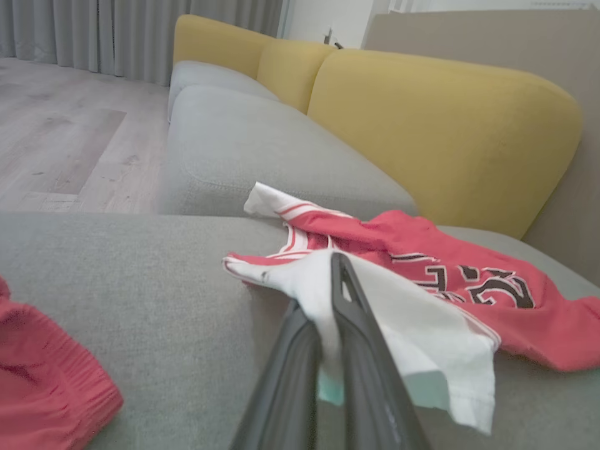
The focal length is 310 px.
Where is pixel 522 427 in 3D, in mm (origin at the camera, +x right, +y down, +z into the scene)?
(148, 135, 179)

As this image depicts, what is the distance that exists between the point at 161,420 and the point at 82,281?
12.3 centimetres

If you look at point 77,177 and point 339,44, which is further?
point 339,44

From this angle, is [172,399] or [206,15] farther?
[206,15]

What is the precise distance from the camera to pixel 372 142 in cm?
100.7

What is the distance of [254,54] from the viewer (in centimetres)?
245.2

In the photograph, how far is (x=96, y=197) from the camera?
1026mm

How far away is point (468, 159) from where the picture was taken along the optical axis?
2.190ft

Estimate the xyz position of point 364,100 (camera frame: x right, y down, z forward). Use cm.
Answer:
(22.7, -43.7, 107.6)

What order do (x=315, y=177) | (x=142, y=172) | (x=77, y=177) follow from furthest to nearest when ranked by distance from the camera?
(x=142, y=172) → (x=77, y=177) → (x=315, y=177)

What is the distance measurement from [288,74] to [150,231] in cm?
173.2

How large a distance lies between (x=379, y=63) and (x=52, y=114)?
1.64 meters

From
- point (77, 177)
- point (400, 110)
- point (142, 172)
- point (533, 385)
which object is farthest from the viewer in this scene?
point (142, 172)

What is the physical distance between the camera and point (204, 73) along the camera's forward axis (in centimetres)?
179.0

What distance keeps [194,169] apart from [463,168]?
0.58m

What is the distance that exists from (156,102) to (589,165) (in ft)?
8.35

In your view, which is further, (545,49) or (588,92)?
(545,49)

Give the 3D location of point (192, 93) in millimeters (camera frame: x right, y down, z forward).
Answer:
(-396, -487, 1183)

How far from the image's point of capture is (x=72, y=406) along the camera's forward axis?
12.8 cm

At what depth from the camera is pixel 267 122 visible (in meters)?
0.93

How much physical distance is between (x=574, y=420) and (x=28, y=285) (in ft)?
1.29

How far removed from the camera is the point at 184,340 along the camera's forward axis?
0.619ft

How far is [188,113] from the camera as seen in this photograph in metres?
0.90
